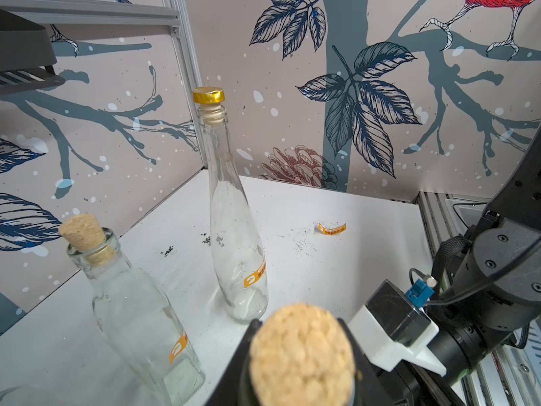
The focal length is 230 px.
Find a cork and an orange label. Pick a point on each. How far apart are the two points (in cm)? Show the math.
Cork: pixel (303, 368), depth ≈ 6.6 cm
Orange label: pixel (258, 274), depth ≈ 33.4 cm
Gap in the image plane ≈ 8.1 cm
Depth gap = 33.4 − 6.6 = 26.8 cm
Distance = √(gap in the image plane² + depth gap²) = √(8.1² + 26.8²) = 28.0 cm
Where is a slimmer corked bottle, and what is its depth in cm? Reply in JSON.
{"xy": [138, 323], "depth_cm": 20.6}
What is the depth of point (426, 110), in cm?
56.5
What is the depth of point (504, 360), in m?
0.344
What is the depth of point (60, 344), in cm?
36.1
